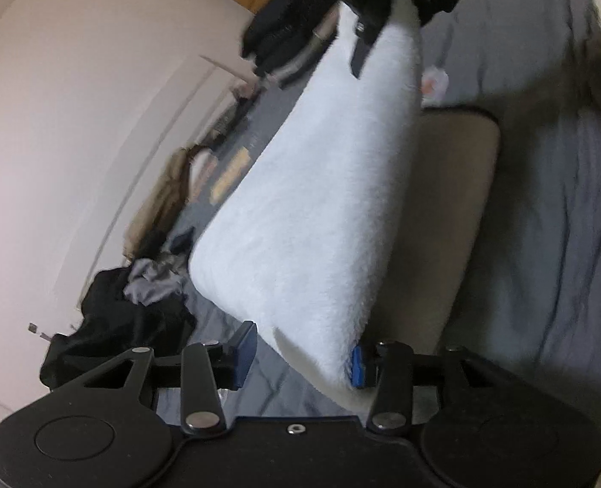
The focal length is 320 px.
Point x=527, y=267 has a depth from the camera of 137 mm.
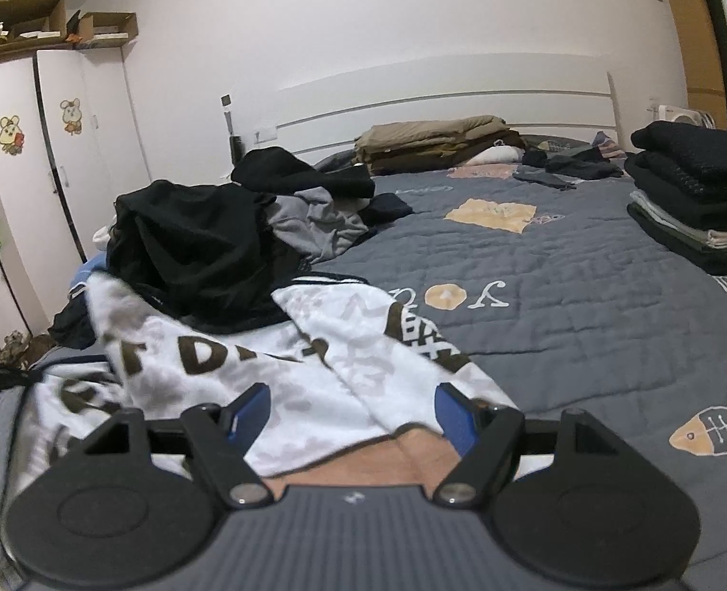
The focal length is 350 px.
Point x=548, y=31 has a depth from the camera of 1165 mm.
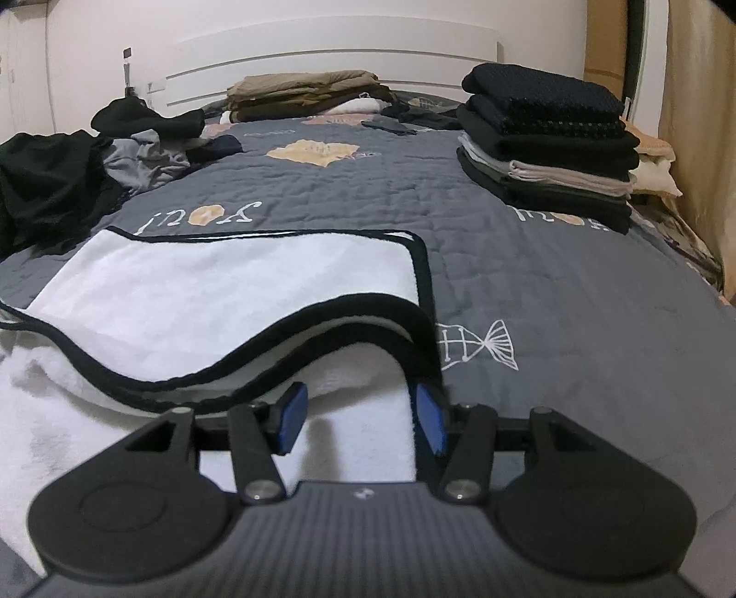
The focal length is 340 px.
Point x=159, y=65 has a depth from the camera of 1293 mm.
